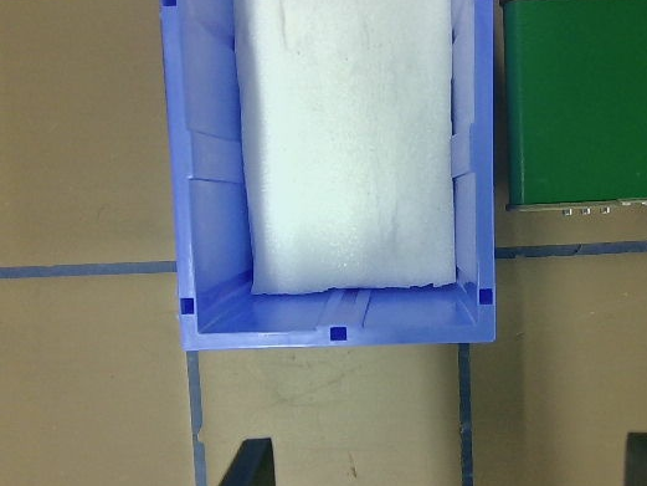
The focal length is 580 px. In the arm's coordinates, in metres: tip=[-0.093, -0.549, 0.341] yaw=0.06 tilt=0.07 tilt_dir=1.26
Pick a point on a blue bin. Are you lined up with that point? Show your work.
Blue bin: pixel (221, 316)
Going straight down, the gripper lands at: (412, 312)
Gap right in the image ≈ -0.134 m
Gap up in the image ≈ 0.000 m
Image right, in the arm's axes = (cos(yaw), sin(yaw)) = (cos(0.06), sin(0.06)) = (0.998, 0.060)
Image up, in the arm's axes = (-sin(yaw), cos(yaw)) = (-0.060, 0.998)
Move = gap right * image right + gap up * image up = -0.134 * (0.998, 0.060) + 0.000 * (-0.060, 0.998) = (-0.134, -0.008) m
Target = tip + move = (-0.093, -0.549) + (-0.134, -0.008) = (-0.227, -0.557) m
Distance to move = sqrt((-0.134)^2 + (-0.008)^2) = 0.134 m
Lined up (within 0.02 m)? 0.134 >= 0.02, so no
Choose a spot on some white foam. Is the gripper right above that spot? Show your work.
White foam: pixel (343, 46)
Going straight down, the gripper lands at: (412, 312)
Gap right in the image ≈ -0.048 m
Gap up in the image ≈ 0.203 m
Image right, in the arm's axes = (cos(yaw), sin(yaw)) = (cos(0.06), sin(0.06)) = (0.998, 0.060)
Image up, in the arm's axes = (-sin(yaw), cos(yaw)) = (-0.060, 0.998)
Move = gap right * image right + gap up * image up = -0.048 * (0.998, 0.060) + 0.203 * (-0.060, 0.998) = (-0.060, 0.200) m
Target = tip + move = (-0.093, -0.549) + (-0.060, 0.200) = (-0.153, -0.349) m
Distance to move = sqrt((-0.060)^2 + 0.200^2) = 0.209 m
Lined up (within 0.02 m)? 0.209 >= 0.02, so no
